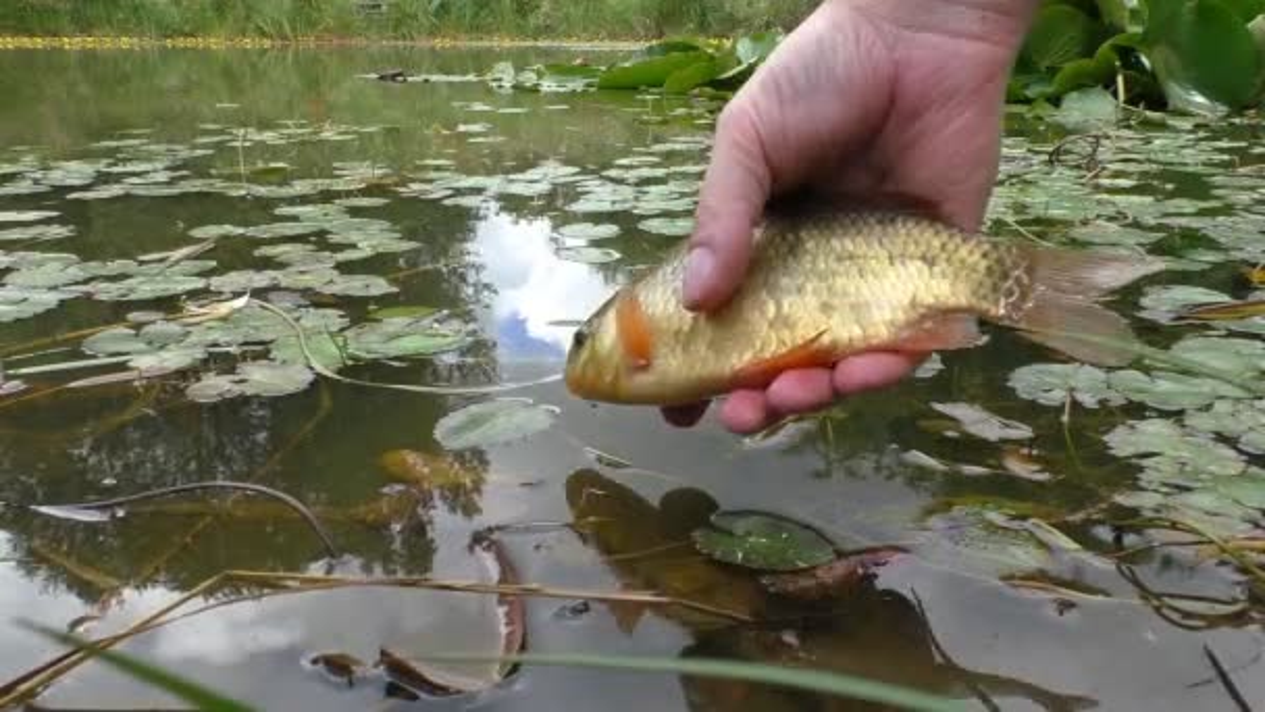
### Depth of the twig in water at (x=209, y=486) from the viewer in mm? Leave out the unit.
563

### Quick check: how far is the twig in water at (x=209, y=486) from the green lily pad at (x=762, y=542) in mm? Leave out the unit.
199

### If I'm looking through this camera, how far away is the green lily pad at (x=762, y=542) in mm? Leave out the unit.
549

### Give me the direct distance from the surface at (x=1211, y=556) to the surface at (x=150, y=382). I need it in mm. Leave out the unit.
448

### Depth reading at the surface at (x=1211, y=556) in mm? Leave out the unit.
541

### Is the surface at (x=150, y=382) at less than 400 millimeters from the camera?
No.

